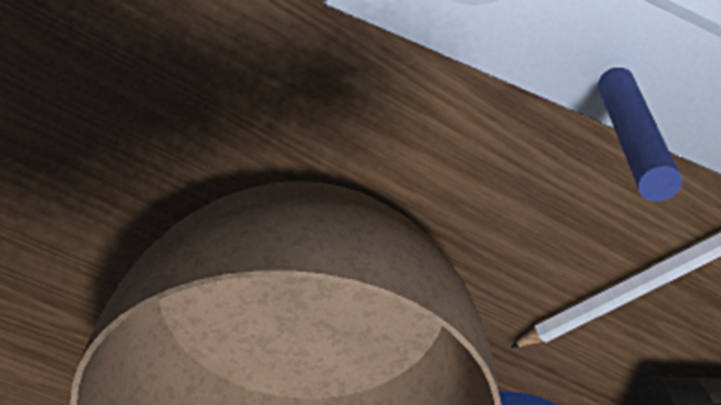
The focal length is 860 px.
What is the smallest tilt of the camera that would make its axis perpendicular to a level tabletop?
37 degrees

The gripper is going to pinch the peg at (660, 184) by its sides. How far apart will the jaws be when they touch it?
0.01 metres

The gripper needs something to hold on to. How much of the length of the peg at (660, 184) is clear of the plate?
0.04 metres

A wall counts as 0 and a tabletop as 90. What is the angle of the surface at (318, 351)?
90 degrees

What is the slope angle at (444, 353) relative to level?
65 degrees

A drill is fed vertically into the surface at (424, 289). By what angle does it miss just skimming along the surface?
2 degrees

